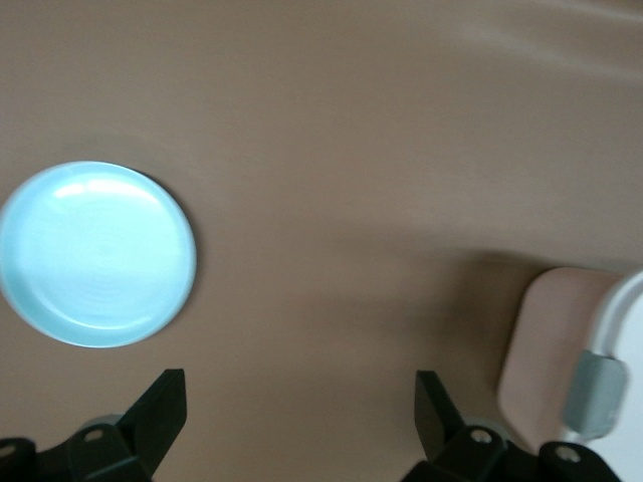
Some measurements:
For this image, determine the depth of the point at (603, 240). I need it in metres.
Depth: 0.457 metres.
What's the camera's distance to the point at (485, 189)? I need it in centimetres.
Approximately 43.6 centimetres.
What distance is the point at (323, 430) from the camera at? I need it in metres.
Approximately 0.443 metres.
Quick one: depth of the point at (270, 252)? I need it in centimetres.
It's roughly 41.7 centimetres from the lens.
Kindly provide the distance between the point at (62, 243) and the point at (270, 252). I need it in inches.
approx 8.2 inches
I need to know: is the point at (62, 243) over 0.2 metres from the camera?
yes
